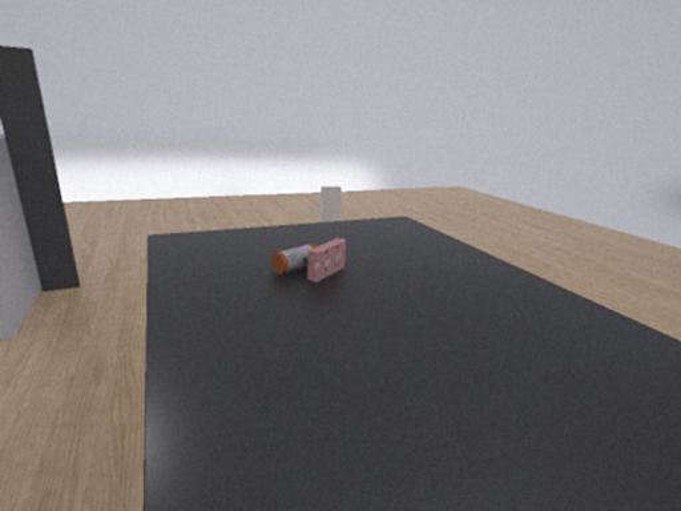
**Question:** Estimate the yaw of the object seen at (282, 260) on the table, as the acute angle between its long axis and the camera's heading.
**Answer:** approximately 44 deg

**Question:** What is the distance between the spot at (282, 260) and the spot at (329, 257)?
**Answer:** approximately 12.5 cm

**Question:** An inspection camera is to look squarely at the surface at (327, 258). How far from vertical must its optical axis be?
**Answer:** approximately 90 deg

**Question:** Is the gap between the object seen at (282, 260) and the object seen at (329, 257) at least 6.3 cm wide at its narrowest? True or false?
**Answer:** false

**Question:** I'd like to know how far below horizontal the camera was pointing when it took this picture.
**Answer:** approximately 21 deg

